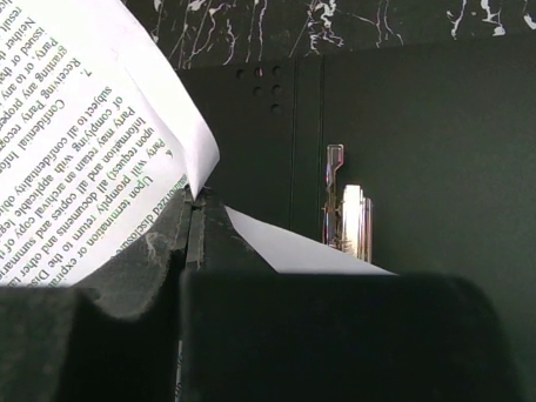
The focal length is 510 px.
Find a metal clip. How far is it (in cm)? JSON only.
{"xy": [349, 209], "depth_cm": 31.9}
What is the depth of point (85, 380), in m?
0.04
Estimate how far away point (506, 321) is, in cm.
28.7
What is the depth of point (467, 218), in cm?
30.6
